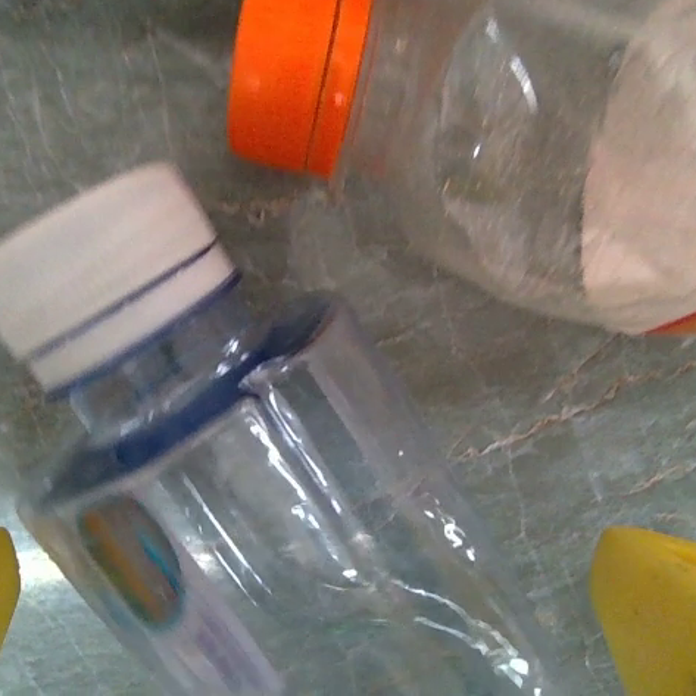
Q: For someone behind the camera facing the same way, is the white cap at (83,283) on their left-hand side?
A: yes
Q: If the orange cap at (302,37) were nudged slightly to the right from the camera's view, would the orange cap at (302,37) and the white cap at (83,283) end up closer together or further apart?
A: further apart
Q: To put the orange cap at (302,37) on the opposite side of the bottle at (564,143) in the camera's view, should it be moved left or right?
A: right
